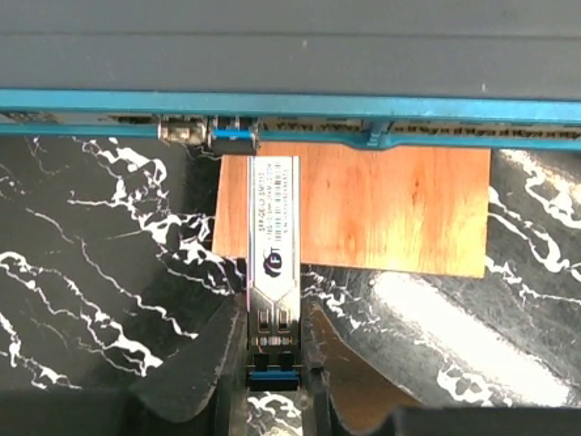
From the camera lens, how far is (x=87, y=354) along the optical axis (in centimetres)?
42.6

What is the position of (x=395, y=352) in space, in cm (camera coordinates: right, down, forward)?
(8.6, 11.1, 41.4)

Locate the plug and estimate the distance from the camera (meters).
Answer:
(274, 233), 0.128 meters

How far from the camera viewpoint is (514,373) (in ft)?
1.334

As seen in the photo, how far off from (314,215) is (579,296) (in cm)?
22.6

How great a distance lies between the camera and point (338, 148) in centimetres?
42.9

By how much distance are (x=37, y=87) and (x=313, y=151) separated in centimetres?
30.5

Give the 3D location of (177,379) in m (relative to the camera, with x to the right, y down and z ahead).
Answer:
(-0.018, 0.026, 0.081)

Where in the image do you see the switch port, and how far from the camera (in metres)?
(255,132), 0.143 metres

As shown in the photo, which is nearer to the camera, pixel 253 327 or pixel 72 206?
pixel 253 327

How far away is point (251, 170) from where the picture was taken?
0.129 metres

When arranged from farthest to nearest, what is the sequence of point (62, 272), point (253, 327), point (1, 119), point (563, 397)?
1. point (62, 272)
2. point (563, 397)
3. point (1, 119)
4. point (253, 327)

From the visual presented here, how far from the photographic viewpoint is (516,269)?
41.9 centimetres

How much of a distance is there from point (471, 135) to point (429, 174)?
0.267m

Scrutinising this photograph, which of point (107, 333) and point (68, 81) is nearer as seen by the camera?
point (68, 81)

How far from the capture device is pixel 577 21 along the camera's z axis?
0.130 meters

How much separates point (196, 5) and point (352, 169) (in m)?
0.299

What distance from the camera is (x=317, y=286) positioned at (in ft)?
1.394

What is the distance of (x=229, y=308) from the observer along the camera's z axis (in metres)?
0.125
